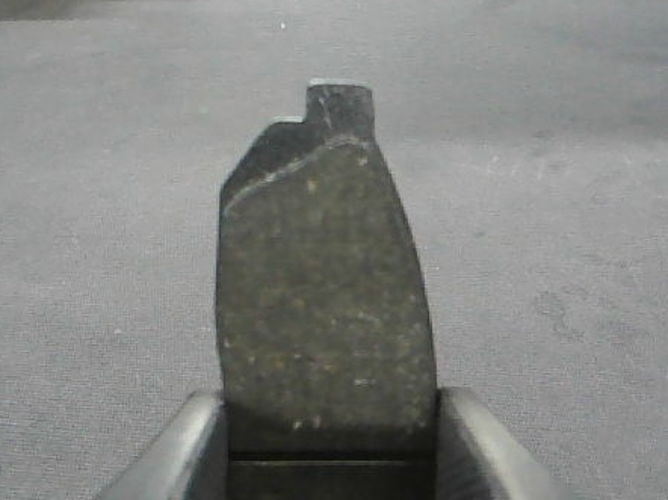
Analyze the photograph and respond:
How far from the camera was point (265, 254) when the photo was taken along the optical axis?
4.62 inches

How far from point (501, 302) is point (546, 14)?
0.47 m

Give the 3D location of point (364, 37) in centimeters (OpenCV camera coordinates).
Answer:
(3.4, -23.0, 81.4)

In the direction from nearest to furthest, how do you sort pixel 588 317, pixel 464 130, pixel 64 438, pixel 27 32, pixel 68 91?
pixel 64 438 → pixel 588 317 → pixel 464 130 → pixel 68 91 → pixel 27 32

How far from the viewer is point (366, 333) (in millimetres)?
118

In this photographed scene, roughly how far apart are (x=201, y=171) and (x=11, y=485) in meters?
0.30

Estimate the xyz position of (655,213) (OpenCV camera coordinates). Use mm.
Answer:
(225, -25, 529)

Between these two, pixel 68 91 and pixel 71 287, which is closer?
pixel 71 287

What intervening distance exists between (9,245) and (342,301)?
1.634ft

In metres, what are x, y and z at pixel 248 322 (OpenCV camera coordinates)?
(-0.013, 0.011, 0.118)

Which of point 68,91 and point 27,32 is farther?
point 27,32

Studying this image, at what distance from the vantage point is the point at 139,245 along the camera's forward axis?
54.3cm

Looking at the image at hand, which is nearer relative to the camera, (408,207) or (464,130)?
(408,207)

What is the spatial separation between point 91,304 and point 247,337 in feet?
1.33

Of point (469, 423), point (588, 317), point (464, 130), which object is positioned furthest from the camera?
point (464, 130)

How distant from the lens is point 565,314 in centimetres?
45.6

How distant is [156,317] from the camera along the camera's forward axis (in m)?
0.48

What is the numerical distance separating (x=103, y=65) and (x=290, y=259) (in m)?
0.75

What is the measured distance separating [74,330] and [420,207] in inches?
10.10

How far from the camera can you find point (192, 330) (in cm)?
47.0

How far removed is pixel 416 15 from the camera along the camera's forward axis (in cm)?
84.9

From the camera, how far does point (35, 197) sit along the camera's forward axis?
0.61 m

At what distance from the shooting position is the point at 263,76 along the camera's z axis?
2.474ft
